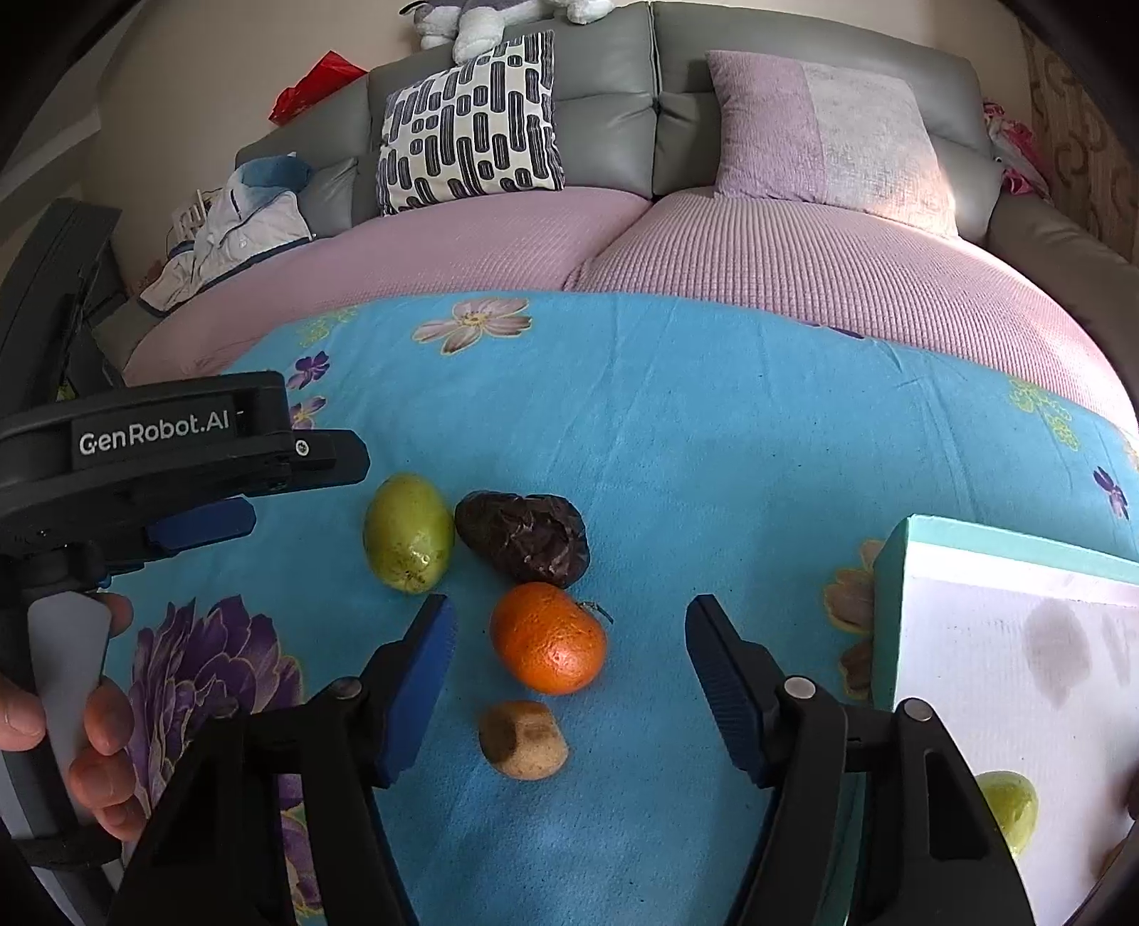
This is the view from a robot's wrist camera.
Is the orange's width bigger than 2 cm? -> Yes
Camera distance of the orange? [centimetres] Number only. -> 11.3
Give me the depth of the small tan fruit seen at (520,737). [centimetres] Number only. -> 10.2
